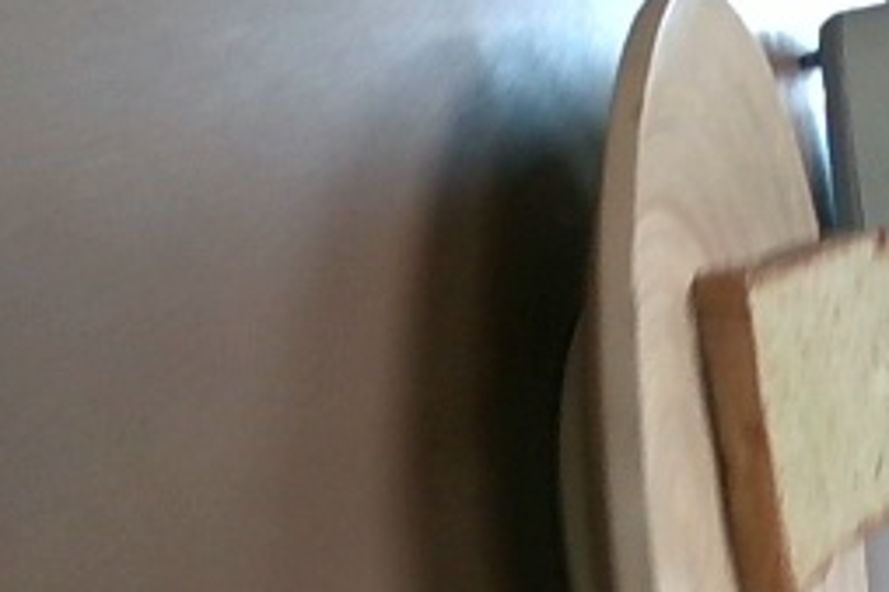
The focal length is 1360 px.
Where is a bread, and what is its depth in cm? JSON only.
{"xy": [810, 331], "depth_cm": 38.0}
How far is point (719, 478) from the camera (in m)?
0.350
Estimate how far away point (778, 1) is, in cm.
77.5
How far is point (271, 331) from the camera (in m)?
0.231
